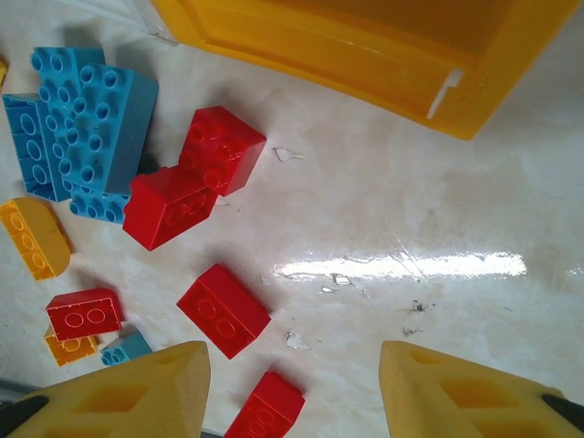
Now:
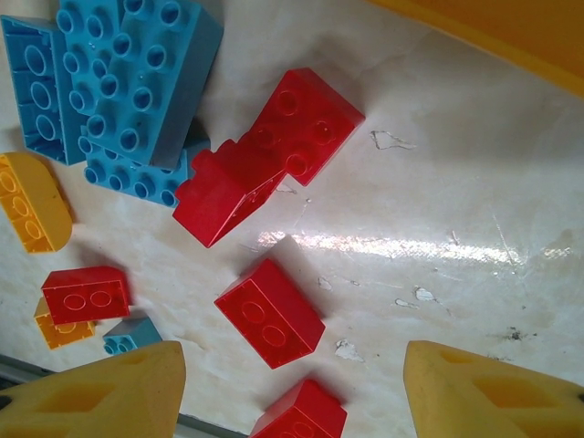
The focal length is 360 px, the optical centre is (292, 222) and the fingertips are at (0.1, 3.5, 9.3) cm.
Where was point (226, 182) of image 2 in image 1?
[152, 196]
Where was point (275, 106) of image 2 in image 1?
[190, 137]
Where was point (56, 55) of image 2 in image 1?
[41, 118]
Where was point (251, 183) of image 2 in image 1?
[172, 196]
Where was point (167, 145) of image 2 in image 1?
[120, 176]
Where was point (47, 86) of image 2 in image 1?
[38, 142]
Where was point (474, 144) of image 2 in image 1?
[346, 149]
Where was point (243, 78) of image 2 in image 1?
[178, 118]
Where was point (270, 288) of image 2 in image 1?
[217, 287]
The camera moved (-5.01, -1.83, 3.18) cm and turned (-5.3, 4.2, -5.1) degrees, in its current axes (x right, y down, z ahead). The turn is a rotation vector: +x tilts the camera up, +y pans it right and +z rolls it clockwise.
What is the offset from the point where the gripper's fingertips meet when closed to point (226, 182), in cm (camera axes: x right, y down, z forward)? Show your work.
In image 1: (152, 196)
Lens distortion: small
Without the rotation = (152, 196) rotated by (5.3, -4.2, 5.1) degrees = (123, 147)
Disparity in x = 123 − 226 = -103 px
Pixels from centre = 123 − 292 = -169 px
Depth = (focal length × move right − pixels from centre × move ahead) / disparity = (360 × (-5.01) − (-169) × 3.18) / (-103) = (-1803.6 − (-537.42)) / (-103) = -1266.18 / (-103) = 12.3 cm
Right of the camera = (x − centre x) × depth / focal length = (226 − 292) × 12.3 / 360 = -2.3 cm
Down from the camera = (y − centre y) × depth / focal length = (182 − 222) × 12.3 / 360 = -1.4 cm
From the fingertips = (right, down, depth) − fingertips = (-2.3, -1.4, 12.3) − (0.1, 3.5, 9.3) = (-2.4, -4.9, 3.0) cm
If I closed now, would that point be between the fingertips? no
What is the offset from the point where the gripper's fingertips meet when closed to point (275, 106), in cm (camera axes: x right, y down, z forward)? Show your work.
In image 1: (190, 137)
Lens distortion: small
Without the rotation = (190, 137) rotated by (5.3, -4.2, 5.1) degrees = (167, 88)
Disparity in x = 167 − 275 = -108 px
Pixels from centre = 167 − 292 = -125 px
Depth = (focal length × move right − pixels from centre × move ahead) / disparity = (360 × (-5.01) − (-125) × 3.18) / (-108) = (-1803.6 − (-397.5)) / (-108) = -1406.1 / (-108) = 13.0 cm
Right of the camera = (x − centre x) × depth / focal length = (275 − 292) × 13.0 / 360 = -0.6 cm
Down from the camera = (y − centre y) × depth / focal length = (106 − 222) × 13.0 / 360 = -4.2 cm
From the fingertips = (right, down, depth) − fingertips = (-0.6, -4.2, 13.0) − (0.1, 3.5, 9.3) = (-0.7, -7.7, 3.7) cm
If I closed now, would that point be between the fingertips? no
